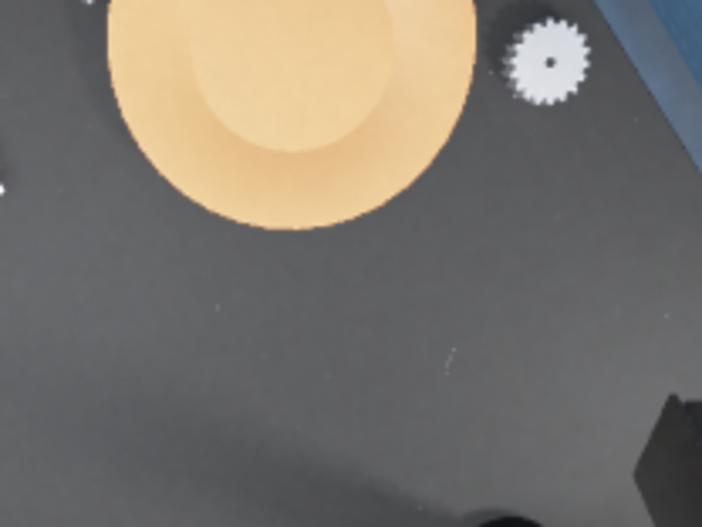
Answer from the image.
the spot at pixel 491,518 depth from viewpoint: 53 cm
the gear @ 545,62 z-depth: 41 cm
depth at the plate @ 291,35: 38 cm
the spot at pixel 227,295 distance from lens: 43 cm
